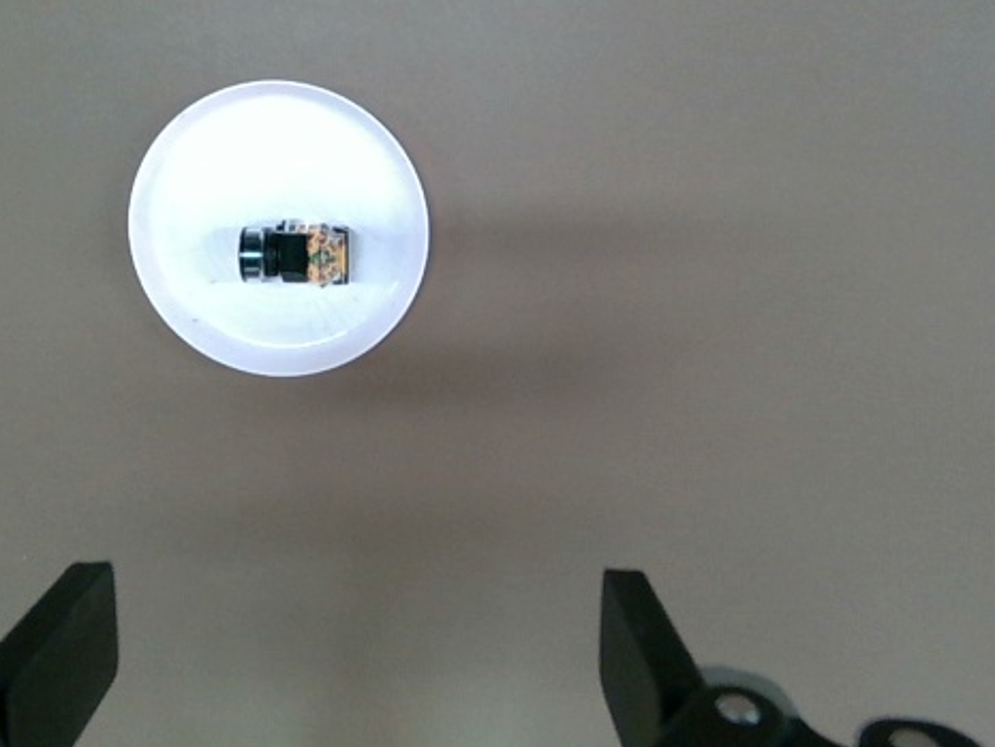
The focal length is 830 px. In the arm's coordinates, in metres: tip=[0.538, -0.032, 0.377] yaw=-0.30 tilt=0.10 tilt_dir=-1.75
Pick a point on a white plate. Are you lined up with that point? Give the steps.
White plate: pixel (259, 155)
Going straight down, the gripper lands at: (390, 260)
Gap right in the picture ≈ -0.079 m
Gap up in the picture ≈ 0.066 m
Picture right, in the arm's axes = (cos(yaw), sin(yaw)) = (cos(-0.30), sin(-0.30)) = (0.955, -0.296)
Picture up, in the arm's axes = (-sin(yaw), cos(yaw)) = (0.296, 0.955)
Move = gap right × picture right + gap up × picture up = -0.079 × (0.955, -0.296) + 0.066 × (0.296, 0.955) = (-0.056, 0.086) m
Goal = tip + move = (0.538, -0.032) + (-0.056, 0.086) = (0.482, 0.054) m
Distance to move = √((-0.056)² + 0.086²) = 0.103 m
Lined up (within 0.02 m)? 0.103 ≥ 0.02, so no
